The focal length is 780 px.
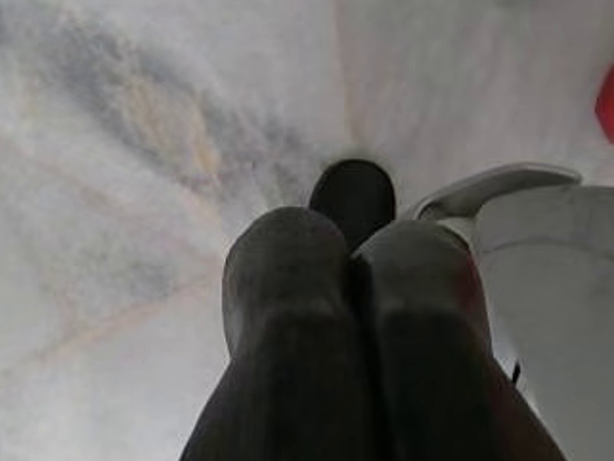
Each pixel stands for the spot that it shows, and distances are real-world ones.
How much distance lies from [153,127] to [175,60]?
0.054m

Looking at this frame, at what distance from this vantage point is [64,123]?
0.603m

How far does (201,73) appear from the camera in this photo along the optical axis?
60.2 cm

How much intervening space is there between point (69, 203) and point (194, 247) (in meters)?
0.104

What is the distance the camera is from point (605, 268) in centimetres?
18.7

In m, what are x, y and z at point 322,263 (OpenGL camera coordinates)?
(0.002, -0.003, -0.082)

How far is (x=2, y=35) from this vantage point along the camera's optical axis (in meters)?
0.597

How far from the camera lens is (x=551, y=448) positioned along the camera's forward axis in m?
0.064

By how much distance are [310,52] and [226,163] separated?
10.7 centimetres

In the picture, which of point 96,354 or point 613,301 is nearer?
point 613,301

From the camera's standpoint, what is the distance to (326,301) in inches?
2.93

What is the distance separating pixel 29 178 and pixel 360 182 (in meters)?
0.259

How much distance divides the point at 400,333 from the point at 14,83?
0.594 meters

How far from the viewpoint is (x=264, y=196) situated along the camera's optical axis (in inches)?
24.05

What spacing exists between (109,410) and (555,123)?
0.421 metres

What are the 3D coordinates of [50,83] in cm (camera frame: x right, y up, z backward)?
(-19.9, 11.4, -60.1)

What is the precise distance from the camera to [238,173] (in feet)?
1.998

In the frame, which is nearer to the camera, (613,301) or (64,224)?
(613,301)

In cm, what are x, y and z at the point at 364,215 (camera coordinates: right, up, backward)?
(4.3, 1.1, -58.8)

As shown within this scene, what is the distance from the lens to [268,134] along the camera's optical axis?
0.607 meters
